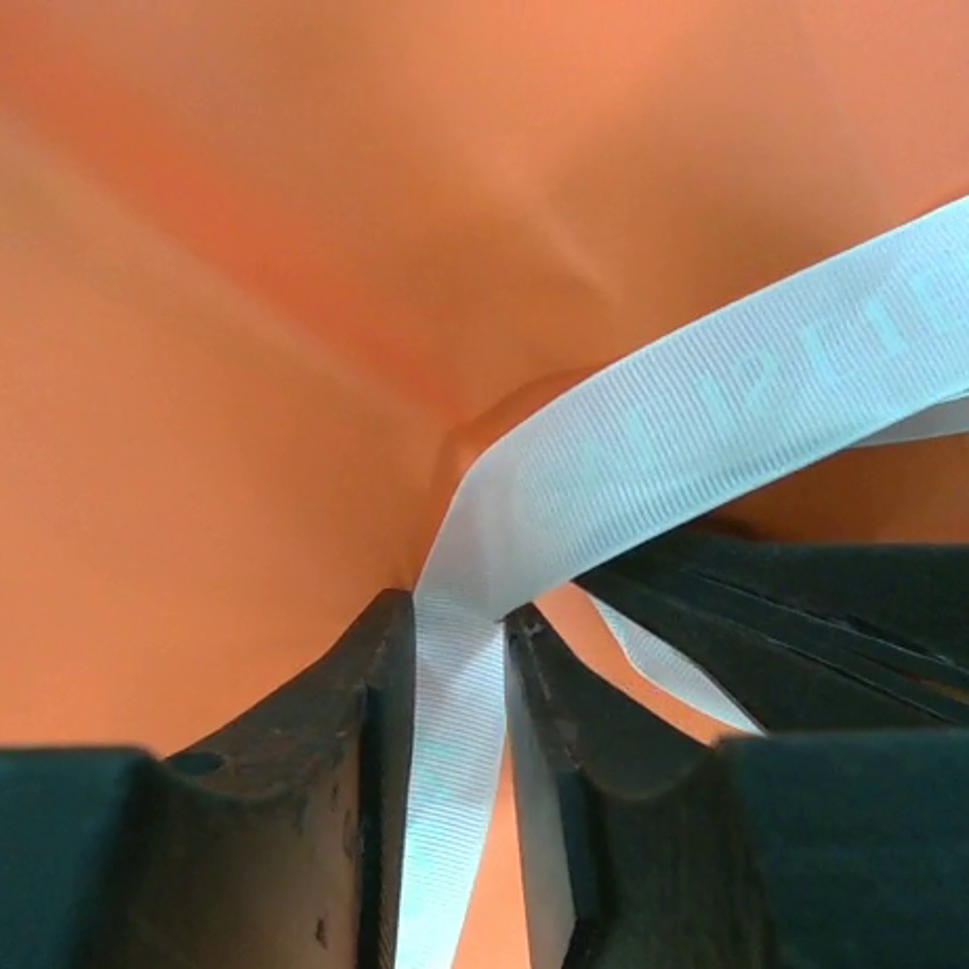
Measured against the claw, the orange paper seen at 217,274 lies left.
The approach-axis offset between the TCP and the orange paper seen at 217,274 is 4 centimeters.
